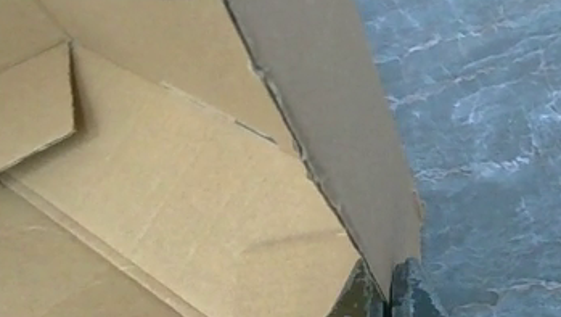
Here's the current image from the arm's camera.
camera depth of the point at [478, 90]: 25.4 centimeters
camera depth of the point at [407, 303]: 11.1 centimeters
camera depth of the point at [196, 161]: 25.2 centimeters
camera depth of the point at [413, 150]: 25.0 centimeters
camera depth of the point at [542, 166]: 23.1 centimeters
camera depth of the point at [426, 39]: 27.4 centimeters
